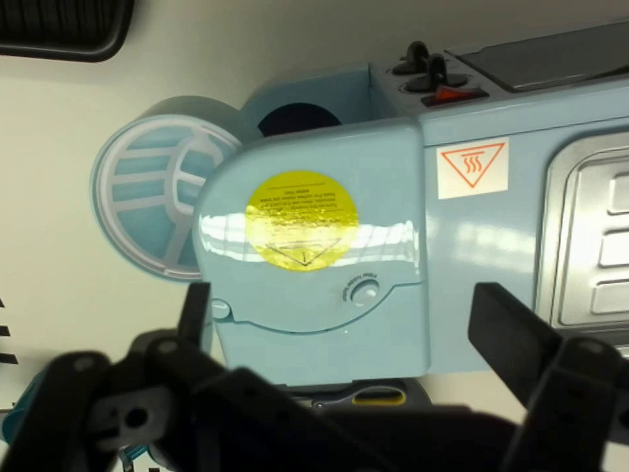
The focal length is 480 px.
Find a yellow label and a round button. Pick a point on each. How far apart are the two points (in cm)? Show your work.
Yellow label: at (303, 219), depth ≈ 27.7 cm
Round button: at (365, 293), depth ≈ 29.2 cm
Offset across the image ≈ 5.9 cm
Depth offset = 29.2 - 27.7 = 1.5 cm
Straight-line distance = sqrt(offset across the image^2 + depth offset^2) = sqrt(5.9^2 + 1.5^2) = 6.1 cm
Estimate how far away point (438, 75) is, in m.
0.287
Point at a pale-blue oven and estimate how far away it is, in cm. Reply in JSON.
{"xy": [453, 275], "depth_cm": 29.0}
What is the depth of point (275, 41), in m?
0.434
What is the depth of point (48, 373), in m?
0.106
